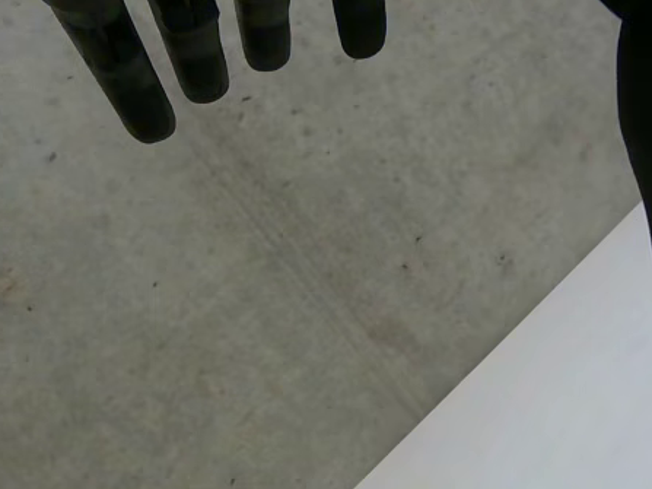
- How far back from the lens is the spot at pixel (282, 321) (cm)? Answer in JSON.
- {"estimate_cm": 65.8}
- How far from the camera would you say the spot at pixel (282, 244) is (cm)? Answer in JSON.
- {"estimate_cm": 67.2}
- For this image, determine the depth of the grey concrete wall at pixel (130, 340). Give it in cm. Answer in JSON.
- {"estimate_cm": 62.2}
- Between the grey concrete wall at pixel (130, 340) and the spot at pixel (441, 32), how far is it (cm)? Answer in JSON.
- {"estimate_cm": 54.4}
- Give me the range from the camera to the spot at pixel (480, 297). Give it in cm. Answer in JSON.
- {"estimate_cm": 71.3}
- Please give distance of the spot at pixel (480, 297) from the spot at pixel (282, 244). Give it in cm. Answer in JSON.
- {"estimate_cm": 25.8}
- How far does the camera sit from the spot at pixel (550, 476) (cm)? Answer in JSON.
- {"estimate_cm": 38.8}
